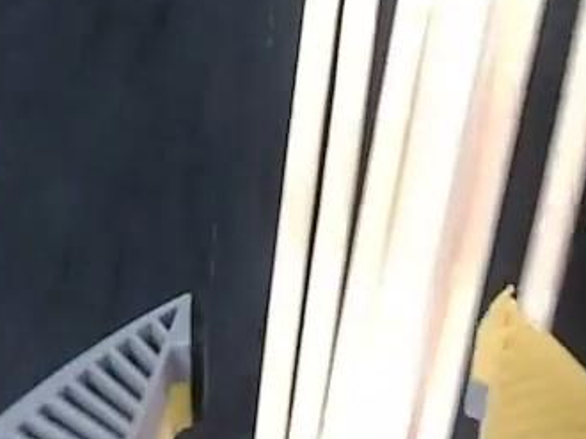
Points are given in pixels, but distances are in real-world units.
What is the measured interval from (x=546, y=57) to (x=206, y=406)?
0.284 ft

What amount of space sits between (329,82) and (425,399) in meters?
0.059

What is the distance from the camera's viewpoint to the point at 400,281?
142 mm

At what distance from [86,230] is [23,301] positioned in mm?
19

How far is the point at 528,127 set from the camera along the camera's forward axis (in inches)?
5.46

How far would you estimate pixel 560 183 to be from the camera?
0.140 m

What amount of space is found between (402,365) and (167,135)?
5.8 cm

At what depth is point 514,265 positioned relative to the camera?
143mm

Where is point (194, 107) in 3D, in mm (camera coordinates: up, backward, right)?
(20, -140, -17)

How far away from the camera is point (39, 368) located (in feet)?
0.501

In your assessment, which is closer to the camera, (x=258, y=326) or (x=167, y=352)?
(x=167, y=352)

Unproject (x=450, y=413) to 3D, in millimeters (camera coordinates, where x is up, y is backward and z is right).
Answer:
(-35, -148, 28)

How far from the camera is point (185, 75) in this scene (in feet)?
0.457

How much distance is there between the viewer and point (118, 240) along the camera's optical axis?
146 mm

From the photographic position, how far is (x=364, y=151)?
14.0cm

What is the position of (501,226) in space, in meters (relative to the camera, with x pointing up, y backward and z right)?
(-0.001, -0.142, 0.036)

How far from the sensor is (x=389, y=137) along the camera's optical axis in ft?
0.455

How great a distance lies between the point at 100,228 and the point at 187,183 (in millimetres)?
18

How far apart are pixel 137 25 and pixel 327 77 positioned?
0.034m
